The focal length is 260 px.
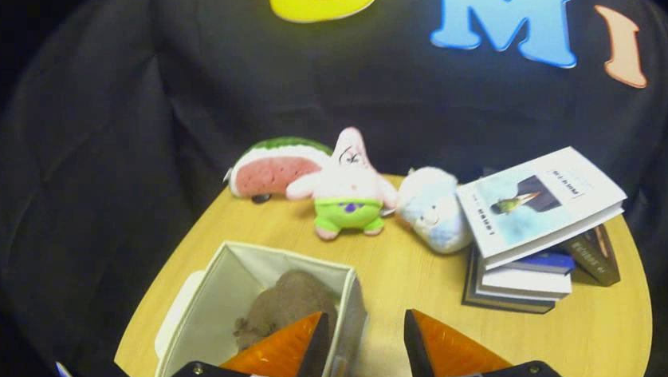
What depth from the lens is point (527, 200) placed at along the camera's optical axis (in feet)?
1.03

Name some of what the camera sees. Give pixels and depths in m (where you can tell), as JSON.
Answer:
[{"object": "pink star plush", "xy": [346, 191], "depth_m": 0.481}, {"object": "round wooden table", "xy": [407, 267], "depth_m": 0.444}, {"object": "pale blue plush", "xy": [435, 216], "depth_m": 0.423}, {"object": "brown shoe", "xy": [283, 305]}, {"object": "pale fabric storage box", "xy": [345, 315], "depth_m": 0.235}, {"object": "watermelon plush", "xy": [271, 169], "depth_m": 0.589}]

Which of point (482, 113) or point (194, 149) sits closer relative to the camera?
point (482, 113)

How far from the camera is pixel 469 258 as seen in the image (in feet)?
1.39

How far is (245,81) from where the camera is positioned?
69.7 cm

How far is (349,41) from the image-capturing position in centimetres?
55.0

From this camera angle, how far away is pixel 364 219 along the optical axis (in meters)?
0.49

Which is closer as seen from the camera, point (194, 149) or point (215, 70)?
point (215, 70)

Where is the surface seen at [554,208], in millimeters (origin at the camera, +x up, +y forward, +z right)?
(-24, 271, 306)

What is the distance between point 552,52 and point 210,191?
1301 millimetres

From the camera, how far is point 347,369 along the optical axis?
0.26 m

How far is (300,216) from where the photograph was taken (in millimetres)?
602

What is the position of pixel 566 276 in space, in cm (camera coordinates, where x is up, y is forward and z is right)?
(-15.5, 27.5, 37.5)

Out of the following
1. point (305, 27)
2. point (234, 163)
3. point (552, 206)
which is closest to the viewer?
point (552, 206)

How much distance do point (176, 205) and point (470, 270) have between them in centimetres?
105.6

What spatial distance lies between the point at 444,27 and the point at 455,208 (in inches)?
18.52

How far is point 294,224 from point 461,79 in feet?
1.82

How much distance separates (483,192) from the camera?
14.96 inches
